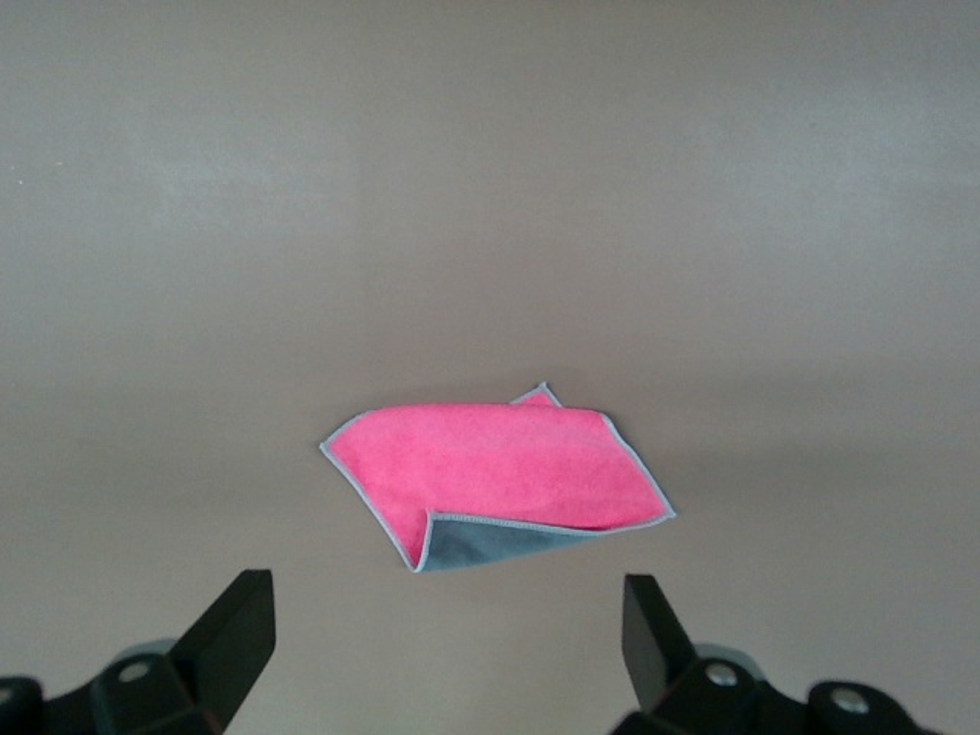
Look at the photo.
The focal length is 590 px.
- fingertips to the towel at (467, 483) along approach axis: 15.2 inches
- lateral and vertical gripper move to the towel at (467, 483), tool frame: 0.4 inches left, 3.6 inches down
